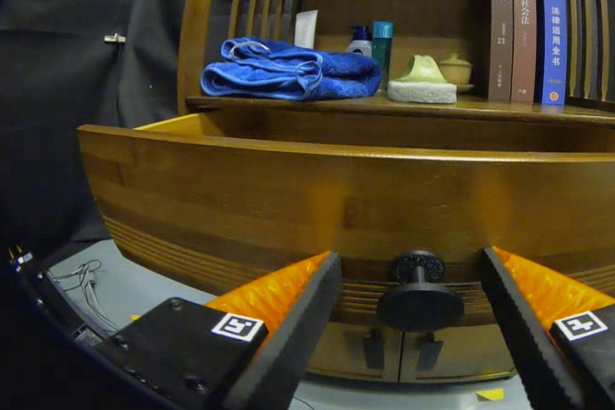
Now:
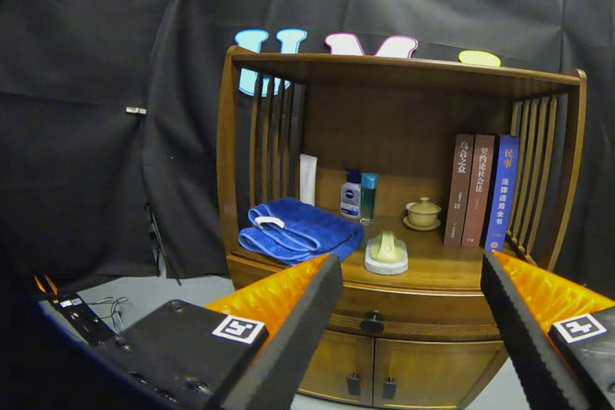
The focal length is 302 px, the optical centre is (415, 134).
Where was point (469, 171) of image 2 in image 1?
[510, 1]
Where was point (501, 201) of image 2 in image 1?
[554, 34]
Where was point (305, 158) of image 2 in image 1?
[302, 16]
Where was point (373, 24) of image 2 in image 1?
out of view
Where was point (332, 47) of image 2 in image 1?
out of view
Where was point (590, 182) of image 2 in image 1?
out of view
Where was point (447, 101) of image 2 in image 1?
out of view
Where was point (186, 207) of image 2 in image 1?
hidden
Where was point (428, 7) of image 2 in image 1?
out of view
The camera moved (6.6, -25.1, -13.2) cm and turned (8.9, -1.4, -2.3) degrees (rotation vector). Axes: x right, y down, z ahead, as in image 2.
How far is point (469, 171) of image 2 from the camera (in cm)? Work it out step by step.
In image 1: (510, 1)
Lens distortion: too large to triangulate
Depth ≈ 57.6 cm
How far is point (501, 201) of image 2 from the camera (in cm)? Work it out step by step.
In image 1: (554, 34)
Lens distortion: too large to triangulate
Depth ≈ 55.7 cm
